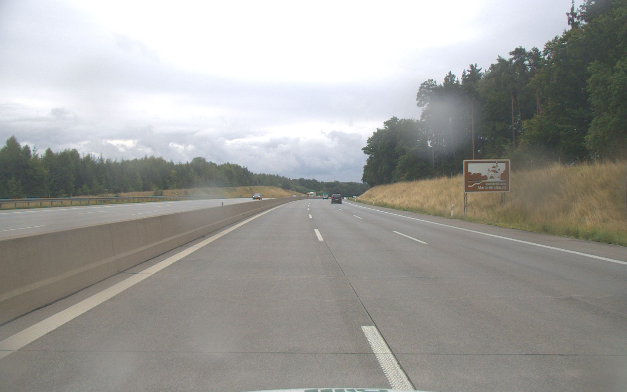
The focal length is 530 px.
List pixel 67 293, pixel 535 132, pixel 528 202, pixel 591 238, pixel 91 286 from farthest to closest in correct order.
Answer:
pixel 535 132 > pixel 528 202 > pixel 591 238 > pixel 91 286 > pixel 67 293

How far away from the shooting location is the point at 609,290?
896 centimetres

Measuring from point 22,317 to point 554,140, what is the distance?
2456 inches

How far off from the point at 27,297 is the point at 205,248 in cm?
801

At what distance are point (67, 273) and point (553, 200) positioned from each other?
108 ft

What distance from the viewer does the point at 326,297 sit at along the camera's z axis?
787 cm

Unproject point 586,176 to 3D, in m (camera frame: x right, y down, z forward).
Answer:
(17.16, -0.96, 33.70)

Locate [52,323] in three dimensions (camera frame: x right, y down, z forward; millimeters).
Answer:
(-3058, 1435, 6054)

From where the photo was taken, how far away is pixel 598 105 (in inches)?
2009

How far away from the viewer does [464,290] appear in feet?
28.3

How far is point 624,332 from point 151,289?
656 cm

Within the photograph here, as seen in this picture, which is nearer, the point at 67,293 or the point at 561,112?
the point at 67,293

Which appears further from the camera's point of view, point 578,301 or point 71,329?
point 578,301

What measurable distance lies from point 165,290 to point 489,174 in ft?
118

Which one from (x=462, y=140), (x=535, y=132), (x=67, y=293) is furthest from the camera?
(x=535, y=132)

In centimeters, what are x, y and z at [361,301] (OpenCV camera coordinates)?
(62, 150, 765)

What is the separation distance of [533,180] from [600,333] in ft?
127

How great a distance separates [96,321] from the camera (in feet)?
20.2

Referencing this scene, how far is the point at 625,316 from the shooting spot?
6922 mm

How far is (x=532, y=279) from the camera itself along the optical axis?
1003cm

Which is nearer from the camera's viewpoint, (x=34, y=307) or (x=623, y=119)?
(x=34, y=307)

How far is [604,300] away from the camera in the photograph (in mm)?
7917

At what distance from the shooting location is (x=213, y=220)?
839 inches
